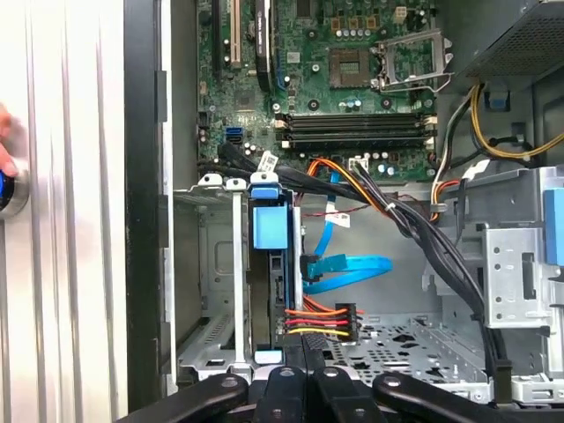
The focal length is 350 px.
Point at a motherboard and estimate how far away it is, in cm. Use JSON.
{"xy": [291, 68], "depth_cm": 37.1}
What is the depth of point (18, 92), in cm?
39.7
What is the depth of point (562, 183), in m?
0.21
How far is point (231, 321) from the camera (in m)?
0.33
